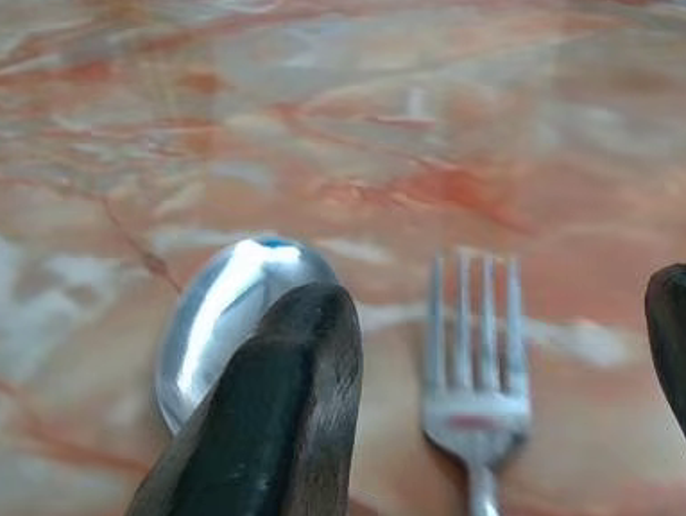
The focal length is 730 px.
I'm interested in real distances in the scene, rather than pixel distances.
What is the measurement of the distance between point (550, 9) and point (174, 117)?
23.8cm

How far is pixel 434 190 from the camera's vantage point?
0.236m

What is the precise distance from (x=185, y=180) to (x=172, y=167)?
1.0 centimetres

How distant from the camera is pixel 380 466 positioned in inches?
5.81

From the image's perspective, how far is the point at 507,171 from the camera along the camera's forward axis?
0.809 feet

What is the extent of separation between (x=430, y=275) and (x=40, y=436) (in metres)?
0.099

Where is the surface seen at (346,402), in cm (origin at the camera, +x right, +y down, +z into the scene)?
(0.1, 1.9, 9.7)

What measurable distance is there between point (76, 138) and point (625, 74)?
0.236 meters

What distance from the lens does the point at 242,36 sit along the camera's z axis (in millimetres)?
365

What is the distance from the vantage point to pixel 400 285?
19.5 centimetres

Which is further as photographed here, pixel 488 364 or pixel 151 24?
pixel 151 24

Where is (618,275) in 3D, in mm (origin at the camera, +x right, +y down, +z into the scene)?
(77, 5, 195)

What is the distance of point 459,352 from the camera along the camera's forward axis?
0.562ft

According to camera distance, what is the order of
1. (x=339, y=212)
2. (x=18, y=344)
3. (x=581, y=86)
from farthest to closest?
1. (x=581, y=86)
2. (x=339, y=212)
3. (x=18, y=344)

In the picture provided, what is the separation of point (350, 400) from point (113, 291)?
0.376 ft

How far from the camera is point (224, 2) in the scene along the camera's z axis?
414mm

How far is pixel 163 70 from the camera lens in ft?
1.081

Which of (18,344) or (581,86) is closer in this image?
(18,344)

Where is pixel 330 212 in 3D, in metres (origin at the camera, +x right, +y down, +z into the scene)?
(-0.004, -0.014, 0.227)

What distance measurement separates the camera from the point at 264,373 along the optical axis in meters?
0.076

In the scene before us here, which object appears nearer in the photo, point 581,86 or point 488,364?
point 488,364

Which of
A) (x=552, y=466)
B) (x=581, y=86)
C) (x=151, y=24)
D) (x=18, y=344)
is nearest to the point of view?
(x=552, y=466)

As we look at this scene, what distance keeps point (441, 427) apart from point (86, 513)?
7.0 centimetres
